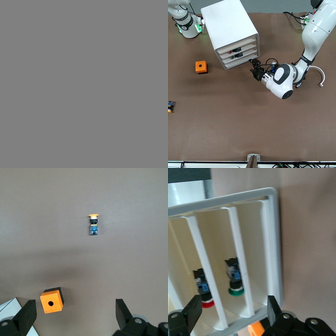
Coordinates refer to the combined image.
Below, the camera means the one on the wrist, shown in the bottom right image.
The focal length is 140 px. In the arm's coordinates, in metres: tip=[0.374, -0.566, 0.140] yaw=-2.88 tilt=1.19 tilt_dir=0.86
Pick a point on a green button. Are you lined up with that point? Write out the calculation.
Green button: at (235, 290)
Spot straight below the gripper: (317, 267)
Gap right in the image ≈ -0.084 m
Gap up in the image ≈ -0.089 m
Image right, in the arm's axes = (cos(yaw), sin(yaw)) = (cos(-2.88), sin(-2.88)) = (-0.966, -0.259)
Image up, in the arm's axes = (-sin(yaw), cos(yaw)) = (0.259, -0.966)
Move = gap right × image right + gap up × image up = -0.084 × (-0.966, -0.259) + (-0.089) × (0.259, -0.966) = (0.058, 0.108) m
New position = tip + move = (0.374, -0.566) + (0.058, 0.108) = (0.432, -0.458) m
Length of the move = √(0.058² + 0.108²) = 0.123 m
Lined up (within 0.02 m)? 0.123 ≥ 0.02, so no
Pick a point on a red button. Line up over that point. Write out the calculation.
Red button: at (208, 304)
Spot straight below the gripper: (317, 267)
Gap right in the image ≈ -0.085 m
Gap up in the image ≈ -0.100 m
Image right, in the arm's axes = (cos(yaw), sin(yaw)) = (cos(-2.88), sin(-2.88)) = (-0.966, -0.259)
Image up, in the arm's axes = (-sin(yaw), cos(yaw)) = (0.259, -0.966)
Move = gap right × image right + gap up × image up = -0.085 × (-0.966, -0.259) + (-0.100) × (0.259, -0.966) = (0.056, 0.119) m
New position = tip + move = (0.374, -0.566) + (0.056, 0.119) = (0.430, -0.447) m
Length of the move = √(0.056² + 0.119²) = 0.132 m
Lined up to begin with (within 0.02 m)? 0.132 ≥ 0.02, so no
